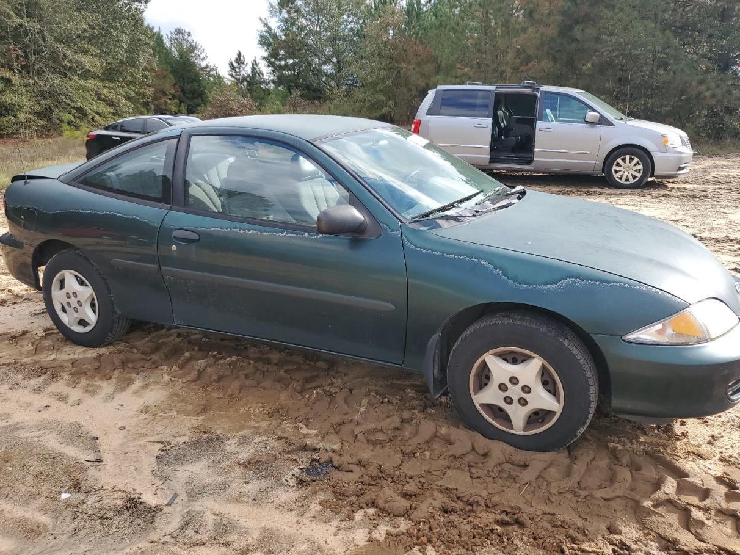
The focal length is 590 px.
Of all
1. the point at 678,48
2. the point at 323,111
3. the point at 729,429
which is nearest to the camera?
the point at 729,429

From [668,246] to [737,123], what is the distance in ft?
54.1

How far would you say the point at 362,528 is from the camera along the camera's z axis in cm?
250

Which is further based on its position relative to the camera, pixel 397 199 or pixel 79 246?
pixel 79 246

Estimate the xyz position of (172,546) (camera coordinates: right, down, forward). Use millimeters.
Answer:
(-804, 1096, 2427)

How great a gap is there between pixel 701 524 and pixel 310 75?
164 feet

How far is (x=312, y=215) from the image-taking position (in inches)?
130

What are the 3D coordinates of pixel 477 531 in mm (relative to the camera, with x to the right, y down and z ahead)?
(442, 1047, 2452)

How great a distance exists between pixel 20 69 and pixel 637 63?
27244 millimetres

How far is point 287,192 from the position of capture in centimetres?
343

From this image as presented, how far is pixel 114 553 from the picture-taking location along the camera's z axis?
7.87 feet

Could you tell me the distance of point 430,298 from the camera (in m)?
2.98

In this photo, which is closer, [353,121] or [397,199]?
[397,199]

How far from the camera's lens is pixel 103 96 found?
3162 centimetres

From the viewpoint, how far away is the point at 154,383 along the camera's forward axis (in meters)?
3.81

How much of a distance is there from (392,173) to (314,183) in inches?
18.1

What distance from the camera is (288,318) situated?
11.2 feet

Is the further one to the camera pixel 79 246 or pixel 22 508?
pixel 79 246

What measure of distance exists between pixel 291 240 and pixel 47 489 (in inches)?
66.7

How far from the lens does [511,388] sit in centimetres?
286

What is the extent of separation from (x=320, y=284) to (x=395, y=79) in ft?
84.5

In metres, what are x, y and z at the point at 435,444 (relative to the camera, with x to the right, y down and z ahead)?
(0.33, 0.86, 3.05)

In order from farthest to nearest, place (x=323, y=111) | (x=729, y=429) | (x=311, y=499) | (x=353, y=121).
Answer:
1. (x=323, y=111)
2. (x=353, y=121)
3. (x=729, y=429)
4. (x=311, y=499)
